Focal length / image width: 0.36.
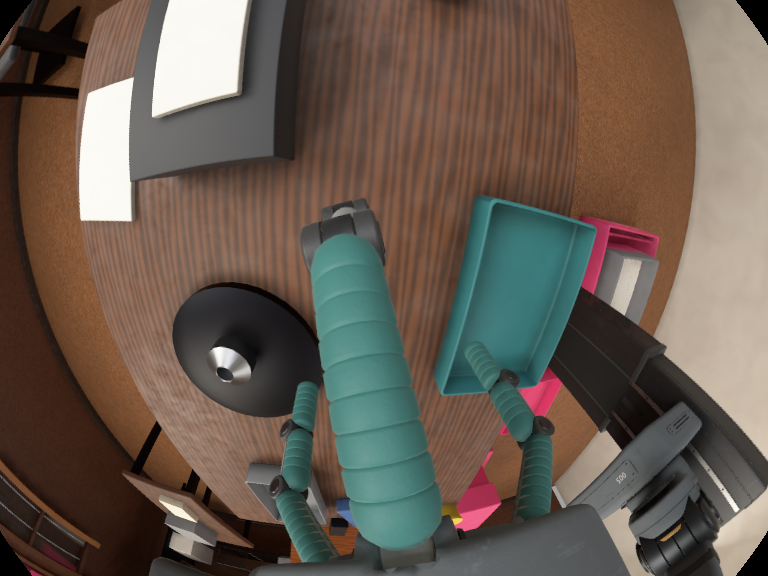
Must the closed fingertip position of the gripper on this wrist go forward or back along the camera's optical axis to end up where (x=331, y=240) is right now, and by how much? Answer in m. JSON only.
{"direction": "back", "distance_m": 0.119}

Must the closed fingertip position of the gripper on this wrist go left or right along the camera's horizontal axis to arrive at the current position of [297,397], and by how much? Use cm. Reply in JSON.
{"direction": "left", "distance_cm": 5.6}

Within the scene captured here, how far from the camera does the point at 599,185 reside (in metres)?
1.099

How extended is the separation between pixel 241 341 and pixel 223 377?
6.9 centimetres

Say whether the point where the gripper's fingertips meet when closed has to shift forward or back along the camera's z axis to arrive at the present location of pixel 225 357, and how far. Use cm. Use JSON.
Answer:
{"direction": "forward", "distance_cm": 14.0}

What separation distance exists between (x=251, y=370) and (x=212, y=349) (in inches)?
2.45

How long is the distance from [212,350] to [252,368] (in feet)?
0.205

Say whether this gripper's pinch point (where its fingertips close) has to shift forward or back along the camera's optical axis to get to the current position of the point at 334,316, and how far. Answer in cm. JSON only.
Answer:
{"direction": "back", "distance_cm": 12.7}

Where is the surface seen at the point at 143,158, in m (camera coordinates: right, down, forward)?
(-0.249, -0.134, 0.183)

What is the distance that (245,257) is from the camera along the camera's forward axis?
13.02 inches

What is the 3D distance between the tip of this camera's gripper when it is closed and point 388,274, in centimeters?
19.5

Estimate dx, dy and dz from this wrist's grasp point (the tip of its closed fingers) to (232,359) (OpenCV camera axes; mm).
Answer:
(-198, 68, 143)

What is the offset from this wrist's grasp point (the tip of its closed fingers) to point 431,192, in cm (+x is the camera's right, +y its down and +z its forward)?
(6.2, -14.6, 15.1)

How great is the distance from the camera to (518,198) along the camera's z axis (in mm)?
338

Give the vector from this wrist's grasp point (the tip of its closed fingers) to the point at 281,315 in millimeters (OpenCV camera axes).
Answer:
(-134, 10, 173)

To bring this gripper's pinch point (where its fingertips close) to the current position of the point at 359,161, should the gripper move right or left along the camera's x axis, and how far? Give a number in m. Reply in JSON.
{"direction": "left", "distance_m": 0.026}

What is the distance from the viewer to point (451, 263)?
1.203 ft

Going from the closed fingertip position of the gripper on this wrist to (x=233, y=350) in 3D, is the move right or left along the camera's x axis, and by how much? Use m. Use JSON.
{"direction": "left", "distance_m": 0.197}

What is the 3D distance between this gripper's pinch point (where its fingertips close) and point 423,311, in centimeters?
22.6

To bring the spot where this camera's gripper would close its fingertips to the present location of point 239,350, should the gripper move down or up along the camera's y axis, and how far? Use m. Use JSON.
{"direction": "down", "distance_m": 0.057}
